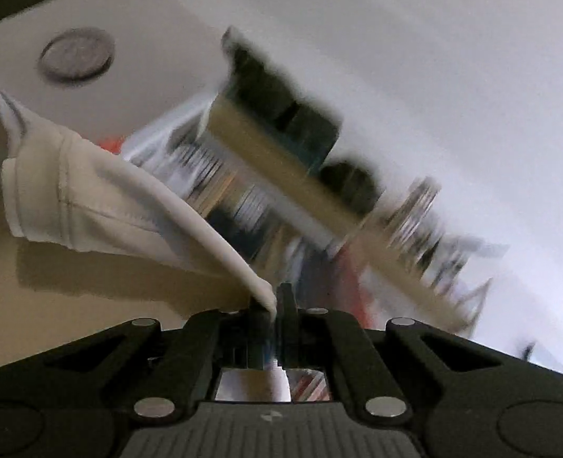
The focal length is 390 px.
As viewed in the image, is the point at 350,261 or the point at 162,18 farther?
the point at 162,18

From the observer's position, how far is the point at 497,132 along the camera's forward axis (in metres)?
0.978

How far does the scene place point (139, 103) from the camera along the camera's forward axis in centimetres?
109.7

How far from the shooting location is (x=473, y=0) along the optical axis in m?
0.836

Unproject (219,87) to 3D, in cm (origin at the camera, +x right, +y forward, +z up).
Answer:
(-16.6, 99.7, 37.5)

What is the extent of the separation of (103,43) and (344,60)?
0.830m

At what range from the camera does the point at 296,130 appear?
3.054ft

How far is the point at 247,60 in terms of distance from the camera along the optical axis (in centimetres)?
98.4

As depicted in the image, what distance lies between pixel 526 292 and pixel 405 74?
32.17 inches

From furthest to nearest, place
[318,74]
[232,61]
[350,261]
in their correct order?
[318,74]
[232,61]
[350,261]

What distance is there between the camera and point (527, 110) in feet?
2.960

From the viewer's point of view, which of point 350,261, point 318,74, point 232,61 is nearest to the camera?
point 350,261

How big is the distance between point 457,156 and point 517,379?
45.31 inches

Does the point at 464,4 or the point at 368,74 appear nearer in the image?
the point at 464,4

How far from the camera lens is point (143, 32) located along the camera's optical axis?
1.229 meters

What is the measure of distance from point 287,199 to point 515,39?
2.483ft

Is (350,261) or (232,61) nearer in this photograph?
(350,261)

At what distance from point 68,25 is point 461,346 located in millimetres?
1560

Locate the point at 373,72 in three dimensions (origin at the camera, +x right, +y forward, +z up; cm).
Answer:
(27.9, 109.4, 46.3)

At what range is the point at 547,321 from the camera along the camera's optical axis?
3.662 feet

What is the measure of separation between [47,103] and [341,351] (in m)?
1.249

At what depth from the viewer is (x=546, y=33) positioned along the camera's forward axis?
771 mm

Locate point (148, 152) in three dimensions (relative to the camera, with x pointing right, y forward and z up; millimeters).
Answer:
(-311, 875, 176)
